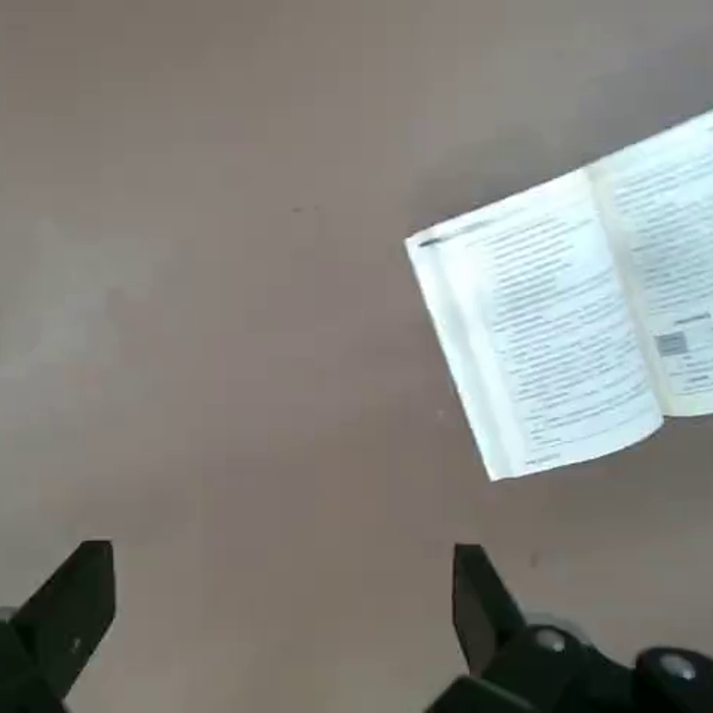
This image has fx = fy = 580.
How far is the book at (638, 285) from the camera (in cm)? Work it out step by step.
True size ~ 23.8 cm
Edges: (594, 163), (685, 414)
Size in the image = sqrt((685 - 594)**2 + (414 - 163)**2) = 267 px
Depth = focal length * true size / size in the image = 580 * 23.8 / 267 = 51.7 cm
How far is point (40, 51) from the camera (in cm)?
45.9
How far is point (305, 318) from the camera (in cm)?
50.6
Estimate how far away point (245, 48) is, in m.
0.46
